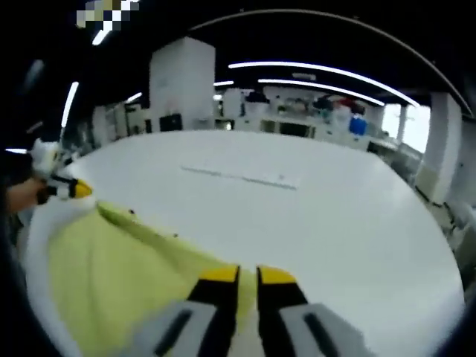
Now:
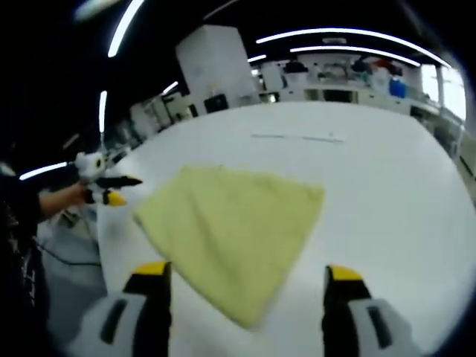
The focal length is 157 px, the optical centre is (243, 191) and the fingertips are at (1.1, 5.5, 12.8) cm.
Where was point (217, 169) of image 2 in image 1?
[127, 215]
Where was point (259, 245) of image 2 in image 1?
out of view
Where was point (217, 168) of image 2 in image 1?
[127, 214]
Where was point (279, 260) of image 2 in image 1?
out of view
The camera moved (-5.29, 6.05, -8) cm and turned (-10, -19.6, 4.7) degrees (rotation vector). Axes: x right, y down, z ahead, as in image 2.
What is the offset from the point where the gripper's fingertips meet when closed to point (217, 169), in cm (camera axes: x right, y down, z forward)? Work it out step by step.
In image 1: (127, 215)
Lens distortion: too large to triangulate
Depth ≈ 35.0 cm
Right of the camera ≈ -6.0 cm
Down from the camera ≈ -5.0 cm
Offset = (right, down, depth) − fingertips = (-6.0, -5.0, 35.0) − (1.1, 5.5, 12.8) = (-7.1, -10.5, 22.2) cm
Would closing now pinch that exact spot? no
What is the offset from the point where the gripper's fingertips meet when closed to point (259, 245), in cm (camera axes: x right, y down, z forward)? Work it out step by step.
In image 1: out of view, so can't triangulate
Depth ≈ 17.4 cm
Right of the camera ≈ 1.8 cm
Down from the camera ≈ 6.2 cm
Offset = (right, down, depth) − fingertips = (1.8, 6.2, 17.4) − (1.1, 5.5, 12.8) = (0.7, 0.7, 4.6) cm
Would closing now pinch that exact spot? no
